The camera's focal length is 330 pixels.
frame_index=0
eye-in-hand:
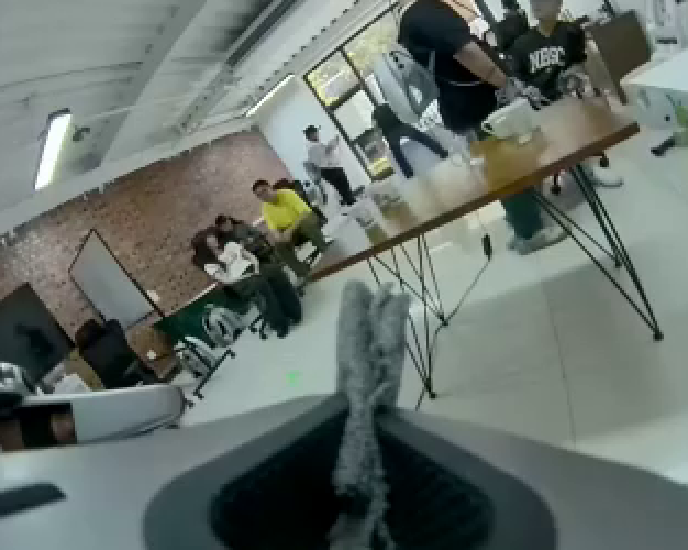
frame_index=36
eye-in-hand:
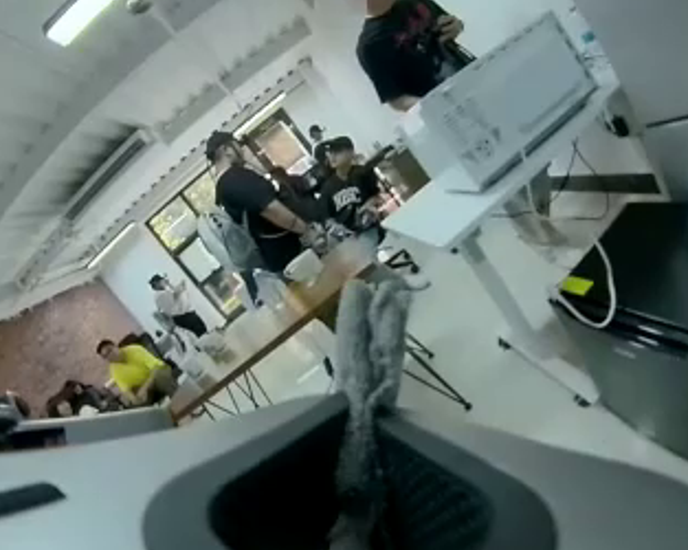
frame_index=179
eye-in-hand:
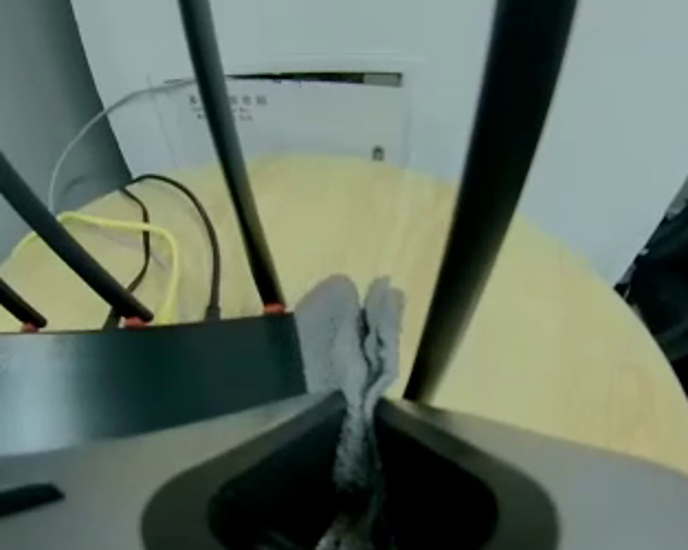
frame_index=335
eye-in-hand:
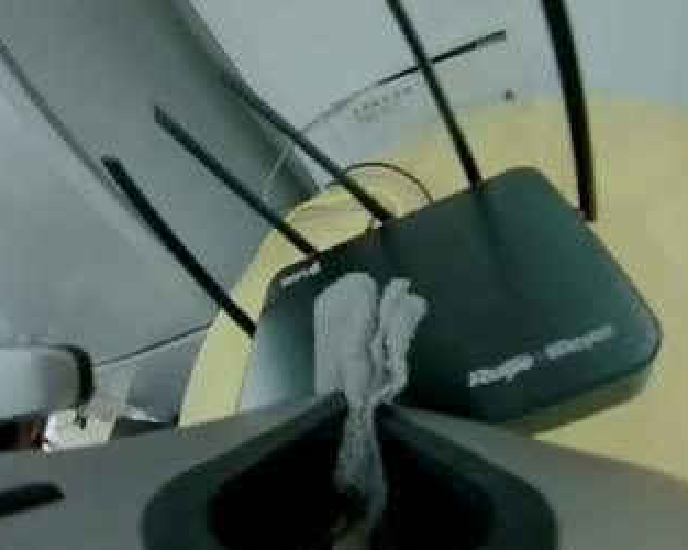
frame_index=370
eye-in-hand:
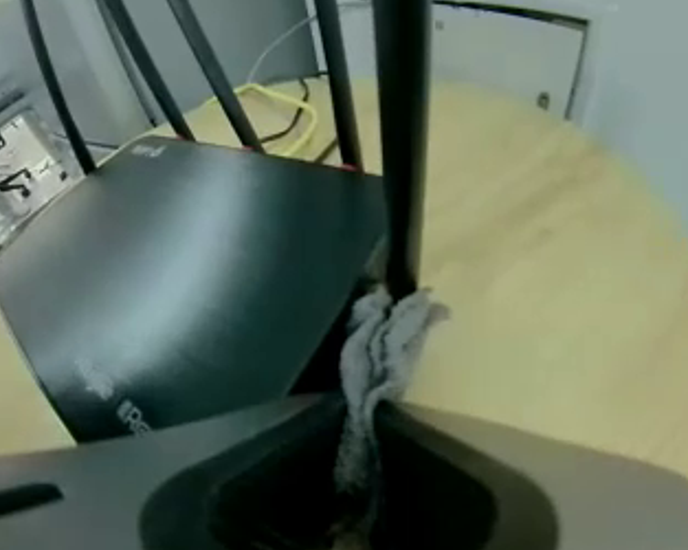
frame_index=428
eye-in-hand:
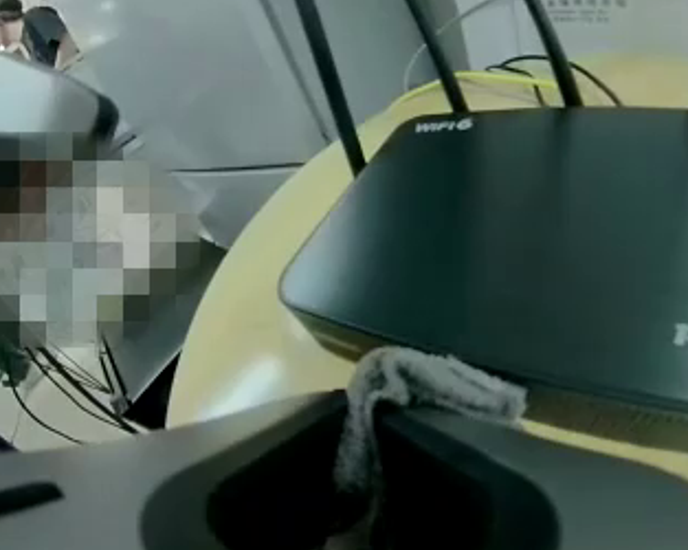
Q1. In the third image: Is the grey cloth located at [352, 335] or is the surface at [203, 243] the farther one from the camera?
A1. the surface at [203, 243]

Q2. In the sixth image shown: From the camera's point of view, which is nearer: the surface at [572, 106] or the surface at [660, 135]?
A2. the surface at [660, 135]

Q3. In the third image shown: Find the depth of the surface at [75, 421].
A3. 0.13 metres

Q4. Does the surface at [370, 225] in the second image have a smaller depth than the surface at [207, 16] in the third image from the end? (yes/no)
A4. no

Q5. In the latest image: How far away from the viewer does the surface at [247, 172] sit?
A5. 0.51 metres

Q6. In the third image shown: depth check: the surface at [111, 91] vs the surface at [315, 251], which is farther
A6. the surface at [111, 91]

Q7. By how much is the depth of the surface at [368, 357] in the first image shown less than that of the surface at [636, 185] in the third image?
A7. 0.31 metres

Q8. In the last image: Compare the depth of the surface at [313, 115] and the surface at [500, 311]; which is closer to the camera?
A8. the surface at [500, 311]

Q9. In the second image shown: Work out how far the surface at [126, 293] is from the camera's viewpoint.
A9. 4.06 metres

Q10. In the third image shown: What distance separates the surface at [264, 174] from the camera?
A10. 0.35 metres

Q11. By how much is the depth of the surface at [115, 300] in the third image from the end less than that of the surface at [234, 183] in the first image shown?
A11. 3.76 metres

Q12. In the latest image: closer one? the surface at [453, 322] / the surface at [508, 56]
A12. the surface at [453, 322]

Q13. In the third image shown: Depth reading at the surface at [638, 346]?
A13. 0.19 metres

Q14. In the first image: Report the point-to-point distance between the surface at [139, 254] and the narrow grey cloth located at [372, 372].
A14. 4.26 metres

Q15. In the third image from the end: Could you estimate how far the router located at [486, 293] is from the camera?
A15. 0.19 metres

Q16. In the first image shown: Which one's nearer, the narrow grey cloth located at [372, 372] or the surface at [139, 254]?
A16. the narrow grey cloth located at [372, 372]

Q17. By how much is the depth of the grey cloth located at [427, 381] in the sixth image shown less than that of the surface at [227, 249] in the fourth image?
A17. 0.46 metres

